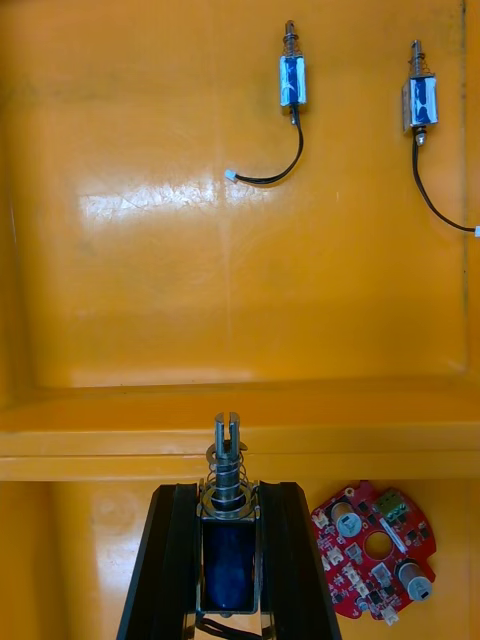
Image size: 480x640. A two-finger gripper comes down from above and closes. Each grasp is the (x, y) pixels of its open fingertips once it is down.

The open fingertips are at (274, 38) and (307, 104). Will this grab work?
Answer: No

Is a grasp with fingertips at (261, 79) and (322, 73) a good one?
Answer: Yes

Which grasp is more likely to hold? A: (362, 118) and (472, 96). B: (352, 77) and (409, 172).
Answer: A

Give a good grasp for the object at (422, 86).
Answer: [[384, 98], [449, 94]]

